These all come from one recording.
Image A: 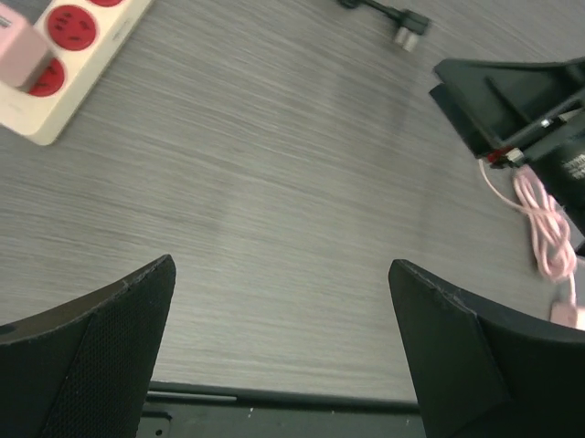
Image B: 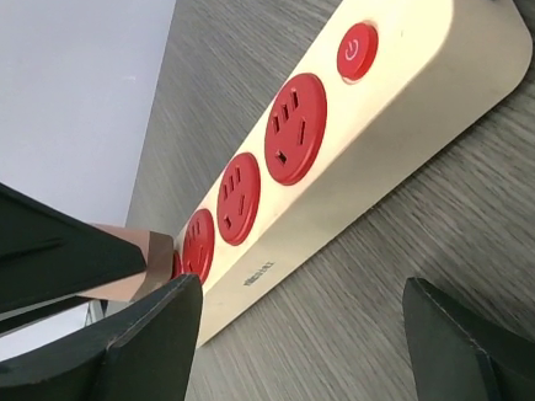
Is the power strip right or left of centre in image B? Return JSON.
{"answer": "right"}
